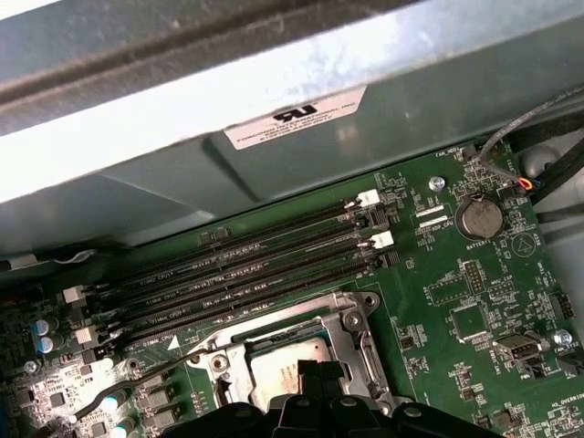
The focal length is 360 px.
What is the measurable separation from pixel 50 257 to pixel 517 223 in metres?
0.23

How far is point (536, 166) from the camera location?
20.1cm

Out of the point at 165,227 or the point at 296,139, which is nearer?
the point at 296,139

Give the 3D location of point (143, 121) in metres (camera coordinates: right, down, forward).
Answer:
(-0.016, -0.011, 0.039)

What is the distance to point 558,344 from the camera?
18.2 cm

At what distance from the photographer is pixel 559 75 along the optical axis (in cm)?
12.1

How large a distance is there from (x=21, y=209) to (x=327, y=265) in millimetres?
129

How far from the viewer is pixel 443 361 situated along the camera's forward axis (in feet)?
0.60

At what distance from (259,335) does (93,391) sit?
0.09 metres

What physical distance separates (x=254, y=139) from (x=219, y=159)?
1.1cm

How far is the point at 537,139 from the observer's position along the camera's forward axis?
0.664 ft

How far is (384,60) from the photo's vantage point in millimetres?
39

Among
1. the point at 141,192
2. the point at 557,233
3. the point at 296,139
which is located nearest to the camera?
the point at 296,139

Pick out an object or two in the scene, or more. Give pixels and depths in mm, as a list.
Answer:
- white label [294,117]: 77 mm
- grey case wall [429,100]: 101 mm
- triangle-in-circle sign [525,245]: 185 mm
- coin battery [475,216]: 180 mm

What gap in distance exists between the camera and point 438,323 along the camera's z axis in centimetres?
18.4

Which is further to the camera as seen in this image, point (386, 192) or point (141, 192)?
point (386, 192)

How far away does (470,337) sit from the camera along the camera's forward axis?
0.601 ft

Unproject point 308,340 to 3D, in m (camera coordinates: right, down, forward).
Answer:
(0.008, 0.057, 0.177)
